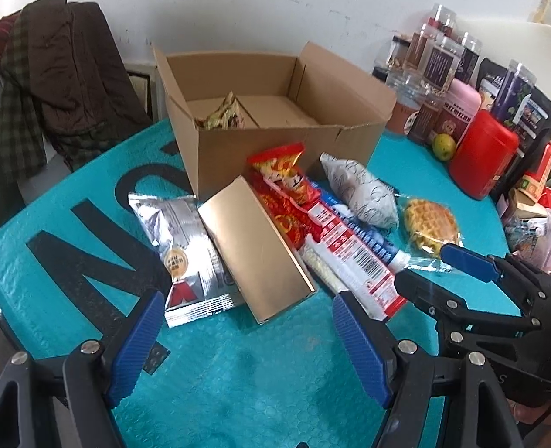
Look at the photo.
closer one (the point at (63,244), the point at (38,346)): point at (38,346)
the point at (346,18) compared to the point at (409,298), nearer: point at (409,298)
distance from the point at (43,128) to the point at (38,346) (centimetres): 65.4
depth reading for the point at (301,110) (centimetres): 44.6
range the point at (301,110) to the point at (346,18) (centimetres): 32.2
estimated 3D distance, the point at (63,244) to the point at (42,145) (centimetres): 53.9
